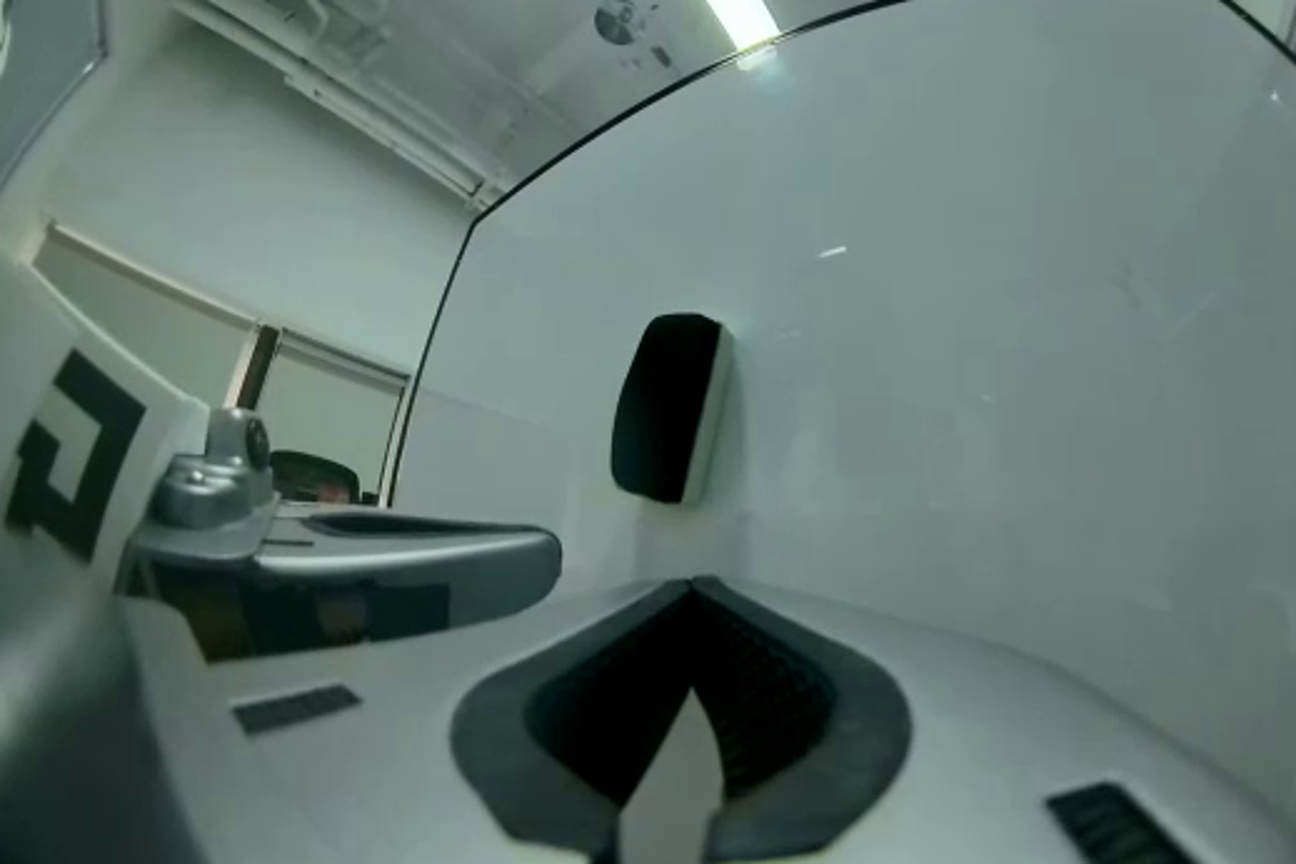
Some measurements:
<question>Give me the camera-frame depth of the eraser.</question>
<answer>21.5 cm</answer>
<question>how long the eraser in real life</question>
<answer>11.1 cm</answer>
